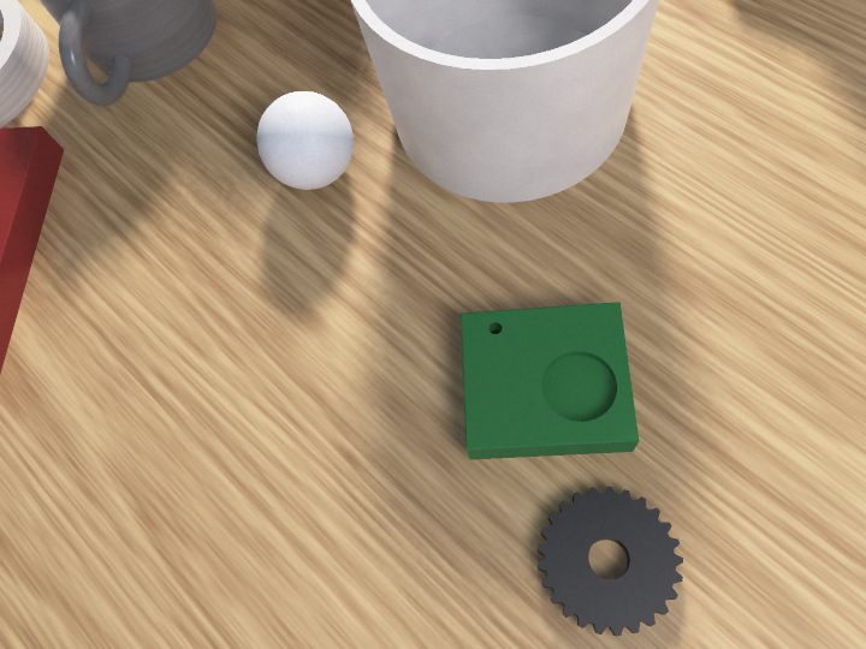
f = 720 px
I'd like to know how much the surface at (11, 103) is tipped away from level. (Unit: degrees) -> approximately 90°
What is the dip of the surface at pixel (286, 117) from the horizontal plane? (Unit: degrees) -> approximately 10°
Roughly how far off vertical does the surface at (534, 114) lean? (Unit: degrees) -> approximately 3°
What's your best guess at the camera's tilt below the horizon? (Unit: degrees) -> approximately 66°
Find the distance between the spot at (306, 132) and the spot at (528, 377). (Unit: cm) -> approximately 14 centimetres
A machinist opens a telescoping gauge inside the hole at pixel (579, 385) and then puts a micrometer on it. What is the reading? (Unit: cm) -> approximately 3 centimetres
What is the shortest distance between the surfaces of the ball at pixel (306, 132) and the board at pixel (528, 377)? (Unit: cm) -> approximately 9 centimetres
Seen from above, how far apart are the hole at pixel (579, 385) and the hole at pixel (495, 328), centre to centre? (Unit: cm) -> approximately 4 centimetres
